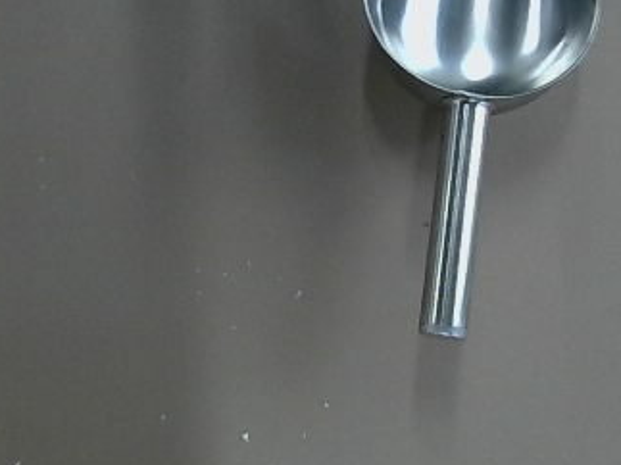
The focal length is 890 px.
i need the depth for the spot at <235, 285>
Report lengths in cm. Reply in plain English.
The spot at <235, 285> is at a depth of 38.9 centimetres.
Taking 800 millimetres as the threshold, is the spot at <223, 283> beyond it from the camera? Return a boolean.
false
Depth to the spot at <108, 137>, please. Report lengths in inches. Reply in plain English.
The spot at <108, 137> sits 15.5 inches from the camera.
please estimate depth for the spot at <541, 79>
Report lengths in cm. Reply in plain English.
The camera is separated from the spot at <541, 79> by 35.7 centimetres.
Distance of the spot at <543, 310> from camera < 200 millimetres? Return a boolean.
false
